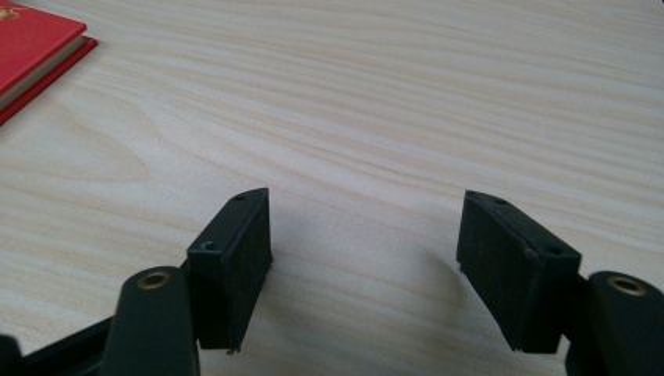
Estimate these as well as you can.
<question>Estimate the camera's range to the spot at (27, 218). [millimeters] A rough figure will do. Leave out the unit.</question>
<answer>108</answer>
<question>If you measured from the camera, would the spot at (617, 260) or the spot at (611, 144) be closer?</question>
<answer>spot at (617, 260)</answer>
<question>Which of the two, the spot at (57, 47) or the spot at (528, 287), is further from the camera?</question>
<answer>spot at (57, 47)</answer>
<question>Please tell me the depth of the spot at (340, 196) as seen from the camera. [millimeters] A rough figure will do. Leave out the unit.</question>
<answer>120</answer>
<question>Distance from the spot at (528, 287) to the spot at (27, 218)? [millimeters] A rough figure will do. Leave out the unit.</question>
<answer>142</answer>
